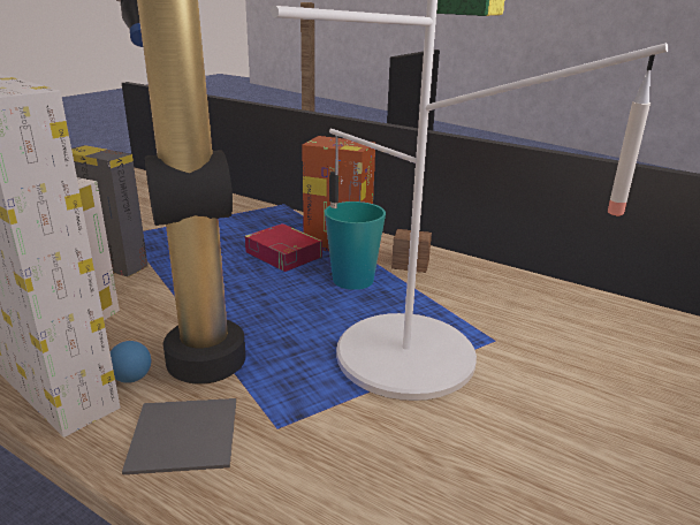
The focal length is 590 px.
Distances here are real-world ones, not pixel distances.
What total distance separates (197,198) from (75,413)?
0.225 metres

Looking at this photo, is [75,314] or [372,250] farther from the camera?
[372,250]

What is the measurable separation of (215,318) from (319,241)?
30.5 cm

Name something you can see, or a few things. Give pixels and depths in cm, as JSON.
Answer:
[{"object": "ball", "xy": [130, 362], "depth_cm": 58.5}, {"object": "block", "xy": [403, 250], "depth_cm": 84.4}, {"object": "marker", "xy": [630, 149], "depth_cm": 43.6}, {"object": "tile", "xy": [182, 436], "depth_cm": 53.2}]

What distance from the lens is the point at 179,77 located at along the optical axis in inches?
19.53

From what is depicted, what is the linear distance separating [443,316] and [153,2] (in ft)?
1.553

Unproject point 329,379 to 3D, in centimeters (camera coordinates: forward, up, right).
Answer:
(61.9, -12.3, -2.1)

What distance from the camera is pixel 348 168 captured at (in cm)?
84.2

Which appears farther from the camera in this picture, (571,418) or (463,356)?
(463,356)

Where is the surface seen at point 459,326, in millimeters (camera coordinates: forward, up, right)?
(720, -79, 135)

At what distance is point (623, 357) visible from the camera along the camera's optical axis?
26.26 inches

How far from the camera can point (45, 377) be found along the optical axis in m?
0.511

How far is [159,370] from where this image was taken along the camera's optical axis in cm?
62.9

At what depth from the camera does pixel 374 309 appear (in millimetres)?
753

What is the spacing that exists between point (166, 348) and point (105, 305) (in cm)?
15.4

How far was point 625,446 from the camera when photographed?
0.538 metres

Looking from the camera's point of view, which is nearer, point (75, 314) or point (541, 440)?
point (75, 314)

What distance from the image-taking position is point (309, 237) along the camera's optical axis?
0.886 metres
